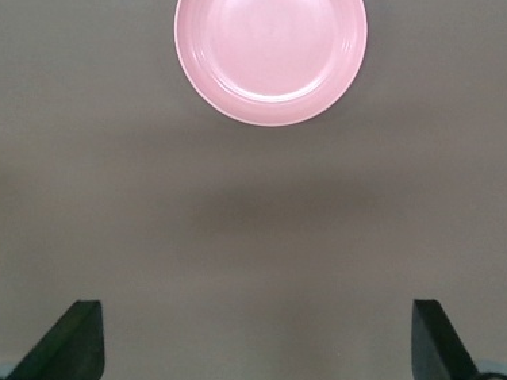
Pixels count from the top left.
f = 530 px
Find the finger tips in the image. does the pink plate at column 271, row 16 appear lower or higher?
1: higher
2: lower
1
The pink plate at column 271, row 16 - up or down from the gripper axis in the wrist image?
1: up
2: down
1
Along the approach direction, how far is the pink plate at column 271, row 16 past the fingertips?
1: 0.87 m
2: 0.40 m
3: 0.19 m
2
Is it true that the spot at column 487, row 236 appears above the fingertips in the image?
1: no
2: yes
2
